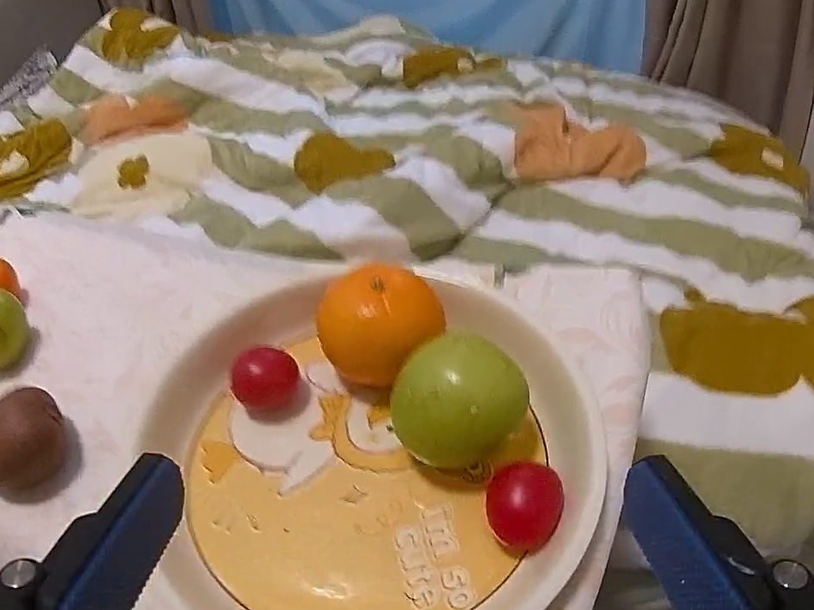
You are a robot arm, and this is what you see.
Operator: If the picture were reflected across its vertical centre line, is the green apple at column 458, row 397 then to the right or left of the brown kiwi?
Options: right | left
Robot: left
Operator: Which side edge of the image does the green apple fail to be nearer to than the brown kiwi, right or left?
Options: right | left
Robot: left
